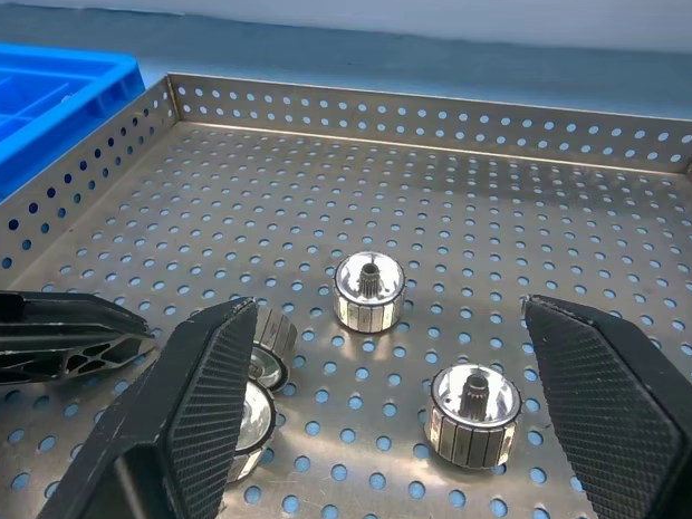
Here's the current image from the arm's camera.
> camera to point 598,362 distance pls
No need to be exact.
roughly 8 cm
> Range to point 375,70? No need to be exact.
roughly 49 cm
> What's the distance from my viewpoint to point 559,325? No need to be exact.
roughly 9 cm
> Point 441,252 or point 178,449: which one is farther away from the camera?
point 441,252
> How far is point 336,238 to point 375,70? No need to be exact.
roughly 28 cm
